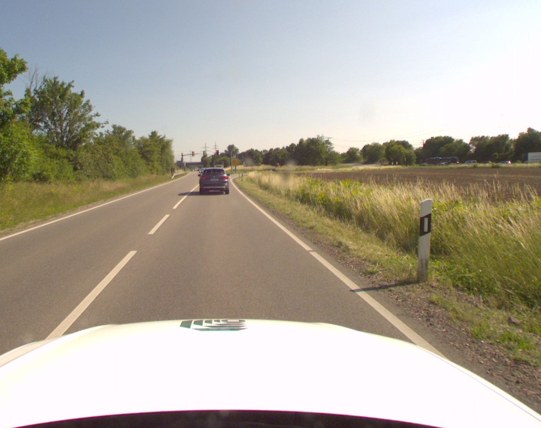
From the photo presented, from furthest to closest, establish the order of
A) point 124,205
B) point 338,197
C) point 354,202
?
point 124,205 > point 338,197 > point 354,202

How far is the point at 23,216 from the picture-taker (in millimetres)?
11827

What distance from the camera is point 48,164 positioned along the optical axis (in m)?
20.3

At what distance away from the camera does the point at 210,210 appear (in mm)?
14251

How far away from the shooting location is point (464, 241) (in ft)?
24.5

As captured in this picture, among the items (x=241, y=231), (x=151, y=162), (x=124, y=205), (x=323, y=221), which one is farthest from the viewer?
(x=151, y=162)

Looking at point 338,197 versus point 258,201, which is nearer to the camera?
point 338,197

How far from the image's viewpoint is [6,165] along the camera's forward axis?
15.9 metres

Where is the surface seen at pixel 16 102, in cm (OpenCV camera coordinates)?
(-1176, -501, 1637)

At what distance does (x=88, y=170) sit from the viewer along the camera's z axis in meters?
25.6

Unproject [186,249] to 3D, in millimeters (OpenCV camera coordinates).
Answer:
(-1633, 663, 7519)

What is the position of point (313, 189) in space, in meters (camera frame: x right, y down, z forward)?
(1.69, -1.08, 17.49)

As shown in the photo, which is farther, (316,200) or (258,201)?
(258,201)

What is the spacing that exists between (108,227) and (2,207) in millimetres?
3997

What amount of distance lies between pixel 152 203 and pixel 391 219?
10.9m

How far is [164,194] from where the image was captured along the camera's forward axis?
2344 cm

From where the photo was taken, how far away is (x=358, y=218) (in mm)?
11681

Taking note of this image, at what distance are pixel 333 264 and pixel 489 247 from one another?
2.38 metres

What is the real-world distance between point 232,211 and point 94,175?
1826cm

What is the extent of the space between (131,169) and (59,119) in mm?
14949

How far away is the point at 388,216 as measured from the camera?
9807 mm

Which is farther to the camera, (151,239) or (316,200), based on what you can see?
(316,200)

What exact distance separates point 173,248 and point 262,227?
331 centimetres
